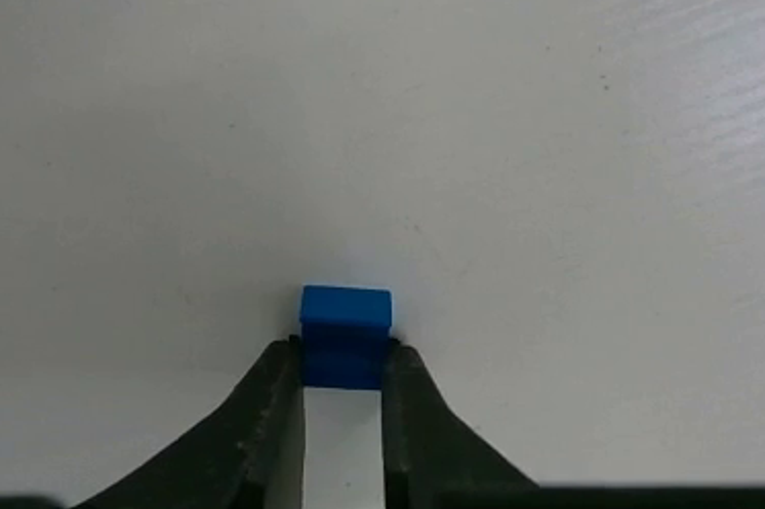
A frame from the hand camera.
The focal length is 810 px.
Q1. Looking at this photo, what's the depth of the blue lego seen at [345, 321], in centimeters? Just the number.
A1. 13.7

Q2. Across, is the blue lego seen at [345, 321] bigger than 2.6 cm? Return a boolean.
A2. False

